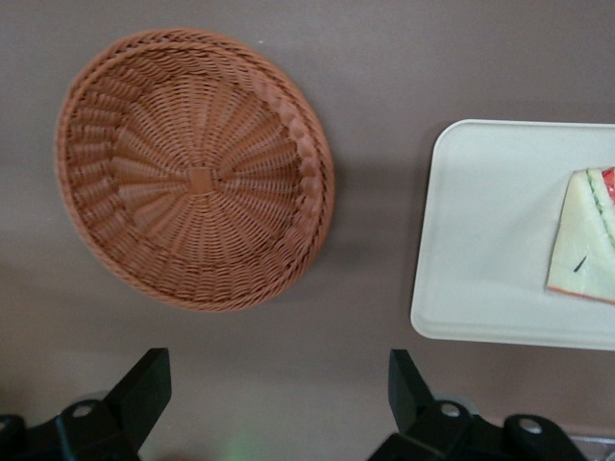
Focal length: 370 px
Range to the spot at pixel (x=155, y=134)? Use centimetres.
40.9
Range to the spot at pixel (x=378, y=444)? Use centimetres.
55.5
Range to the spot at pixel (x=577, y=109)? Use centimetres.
37.6
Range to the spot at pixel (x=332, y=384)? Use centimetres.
52.3
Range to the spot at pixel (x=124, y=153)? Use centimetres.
42.0
